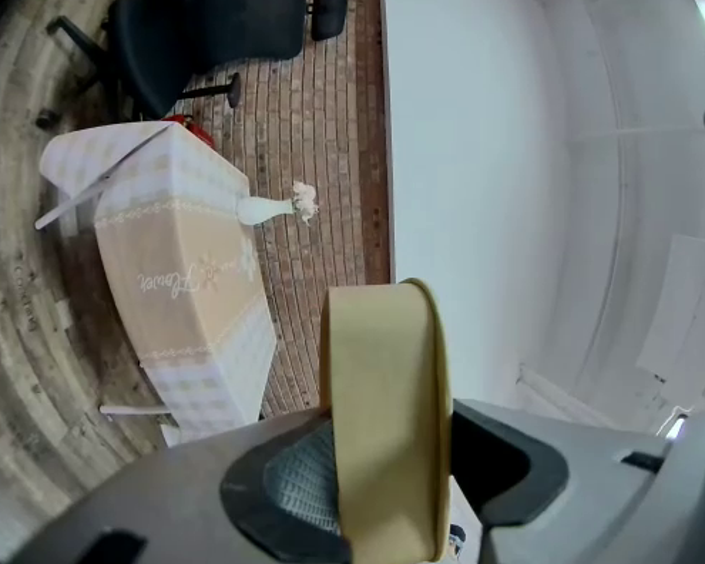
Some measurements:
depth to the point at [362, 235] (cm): 125.1
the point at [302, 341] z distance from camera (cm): 133.4
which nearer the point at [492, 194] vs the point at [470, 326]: point at [492, 194]
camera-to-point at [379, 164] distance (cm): 116.6
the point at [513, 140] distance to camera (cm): 109.3
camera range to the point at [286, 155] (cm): 107.7
